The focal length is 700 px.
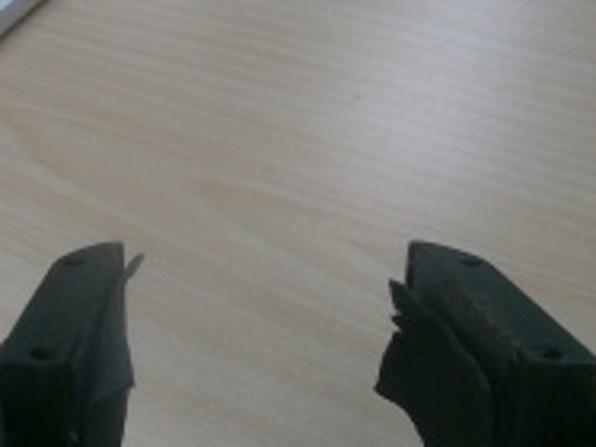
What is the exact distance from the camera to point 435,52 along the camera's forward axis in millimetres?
277

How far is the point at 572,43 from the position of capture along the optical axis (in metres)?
0.289

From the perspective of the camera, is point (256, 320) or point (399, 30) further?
point (399, 30)

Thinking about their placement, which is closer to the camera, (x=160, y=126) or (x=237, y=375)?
(x=237, y=375)

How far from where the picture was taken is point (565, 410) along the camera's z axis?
74 millimetres

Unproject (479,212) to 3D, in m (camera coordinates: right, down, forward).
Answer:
(0.053, -0.003, 0.217)

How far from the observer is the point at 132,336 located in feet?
0.565

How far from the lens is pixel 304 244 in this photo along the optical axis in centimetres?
20.0

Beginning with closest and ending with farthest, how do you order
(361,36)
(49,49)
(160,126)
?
(160,126)
(49,49)
(361,36)

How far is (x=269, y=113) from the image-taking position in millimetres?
241

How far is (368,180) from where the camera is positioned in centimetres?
22.2

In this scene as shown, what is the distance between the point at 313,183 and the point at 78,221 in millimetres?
73

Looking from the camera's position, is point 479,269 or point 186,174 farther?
point 186,174

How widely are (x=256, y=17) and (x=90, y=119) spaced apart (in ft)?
0.295

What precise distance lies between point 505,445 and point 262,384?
0.321ft

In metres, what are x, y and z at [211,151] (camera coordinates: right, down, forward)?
(-0.028, -0.023, 0.225)

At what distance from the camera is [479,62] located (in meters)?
0.275

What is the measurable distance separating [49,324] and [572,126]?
0.710 ft

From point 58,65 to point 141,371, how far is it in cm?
13.8

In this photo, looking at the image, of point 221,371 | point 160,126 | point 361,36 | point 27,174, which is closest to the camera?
point 221,371

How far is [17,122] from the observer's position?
226 mm

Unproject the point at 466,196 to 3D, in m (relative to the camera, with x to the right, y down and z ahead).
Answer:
(0.050, -0.008, 0.221)

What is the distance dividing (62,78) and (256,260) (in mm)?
111
